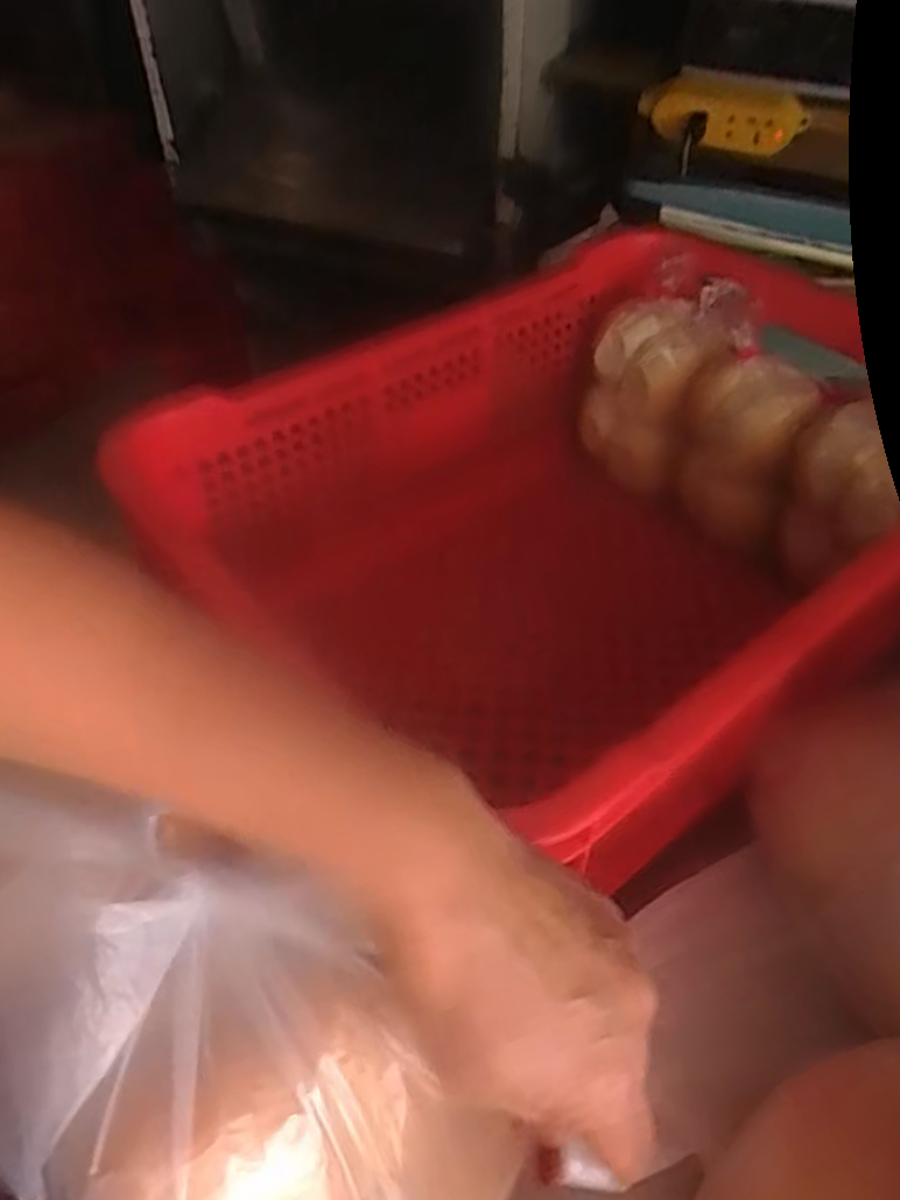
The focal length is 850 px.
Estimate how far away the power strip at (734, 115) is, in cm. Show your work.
Edges: (641, 97), (806, 129)
True size ≈ 17.9 cm
Size in the image = √((806 − 641)² + (129 − 97)²) = 168 px
Depth = focal length × true size ÷ size in the image = 850 × 17.9 ÷ 168 = 90.6 cm
